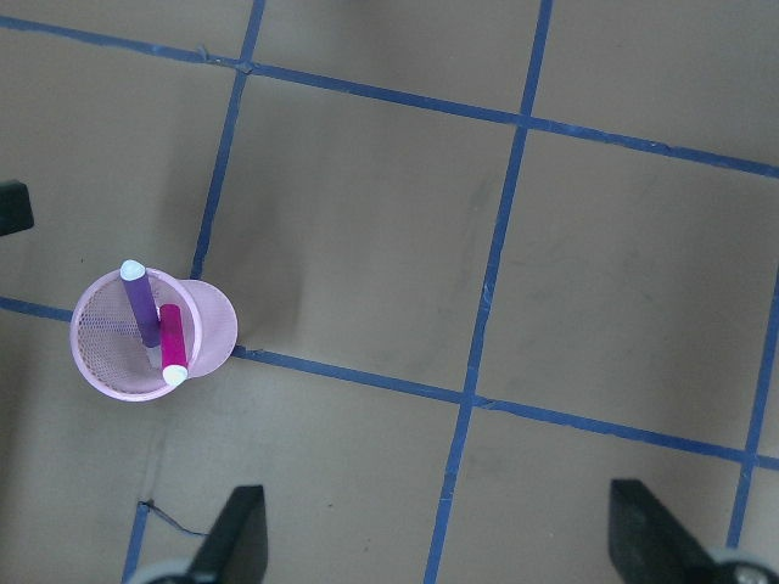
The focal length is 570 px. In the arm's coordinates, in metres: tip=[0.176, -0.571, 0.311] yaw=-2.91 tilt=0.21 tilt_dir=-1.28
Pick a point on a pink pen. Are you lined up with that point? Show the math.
Pink pen: at (172, 333)
Going straight down, the gripper lands at: (413, 396)
Offset right in the picture ≈ -0.167 m
Offset up in the picture ≈ 0.054 m
Picture right, in the arm's axes = (cos(yaw), sin(yaw)) = (cos(-2.91), sin(-2.91)) = (-0.973, -0.230)
Picture up, in the arm's axes = (-sin(yaw), cos(yaw)) = (0.230, -0.973)
Move = offset right × picture right + offset up × picture up = -0.167 × (-0.973, -0.230) + 0.054 × (0.230, -0.973) = (0.175, -0.014) m
New position = tip + move = (0.176, -0.571) + (0.175, -0.014) = (0.351, -0.585) m
Length of the move = √(0.175² + (-0.014)²) = 0.176 m
Lined up (within 0.02 m)? 0.176 ≥ 0.02, so no
